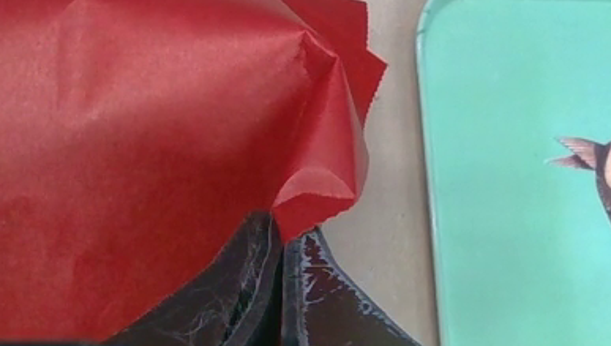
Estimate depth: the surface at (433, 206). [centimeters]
Around 31.9 centimeters.
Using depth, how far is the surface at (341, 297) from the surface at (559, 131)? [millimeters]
They're about 286 millimeters apart.
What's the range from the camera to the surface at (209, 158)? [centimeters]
Its depth is about 26.9 centimeters.
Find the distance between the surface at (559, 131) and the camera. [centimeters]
I'd say 34.9 centimeters.
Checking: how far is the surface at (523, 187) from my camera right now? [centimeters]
I'd say 34.0 centimeters.
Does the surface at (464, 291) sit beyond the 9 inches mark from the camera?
yes
